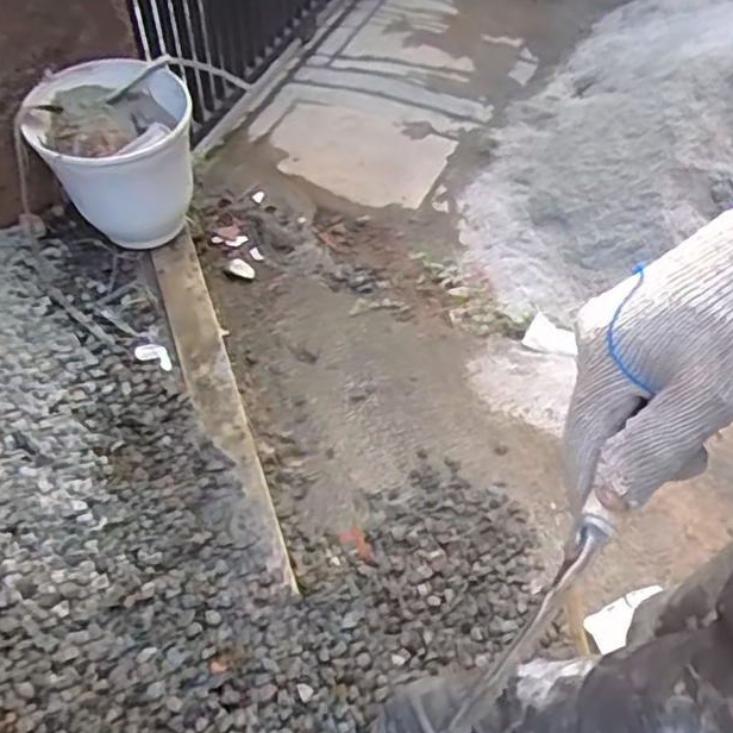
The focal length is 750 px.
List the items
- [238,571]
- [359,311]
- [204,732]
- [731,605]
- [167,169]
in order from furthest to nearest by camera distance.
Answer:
1. [359,311]
2. [167,169]
3. [238,571]
4. [204,732]
5. [731,605]

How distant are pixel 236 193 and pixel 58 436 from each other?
3.741ft

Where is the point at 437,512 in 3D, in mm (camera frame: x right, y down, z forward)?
(142, 291, 1467)

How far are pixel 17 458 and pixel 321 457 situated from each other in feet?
1.94

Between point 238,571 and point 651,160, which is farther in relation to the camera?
point 651,160

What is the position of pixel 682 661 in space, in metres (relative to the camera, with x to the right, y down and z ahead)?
(0.214, 0.199, 0.485)

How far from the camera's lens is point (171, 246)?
5.290 ft

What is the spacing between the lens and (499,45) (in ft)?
8.78

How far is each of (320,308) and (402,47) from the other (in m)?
1.20

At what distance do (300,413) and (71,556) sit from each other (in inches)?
24.65

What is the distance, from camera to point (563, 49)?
105.51 inches

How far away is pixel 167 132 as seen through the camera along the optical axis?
1.39 m

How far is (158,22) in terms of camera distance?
2438 millimetres

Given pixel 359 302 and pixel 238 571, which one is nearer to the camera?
pixel 238 571

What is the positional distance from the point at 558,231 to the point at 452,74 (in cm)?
77.5

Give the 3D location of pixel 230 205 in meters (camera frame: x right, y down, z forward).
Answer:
(-0.387, -0.459, 2.180)

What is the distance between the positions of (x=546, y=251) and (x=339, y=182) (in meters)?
0.66

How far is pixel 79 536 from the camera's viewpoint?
3.871 feet

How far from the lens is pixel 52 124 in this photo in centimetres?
140.1

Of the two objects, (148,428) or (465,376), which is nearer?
(148,428)

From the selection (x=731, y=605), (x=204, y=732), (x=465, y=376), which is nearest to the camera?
(x=731, y=605)

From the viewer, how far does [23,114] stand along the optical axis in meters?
1.34

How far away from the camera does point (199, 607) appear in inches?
48.18
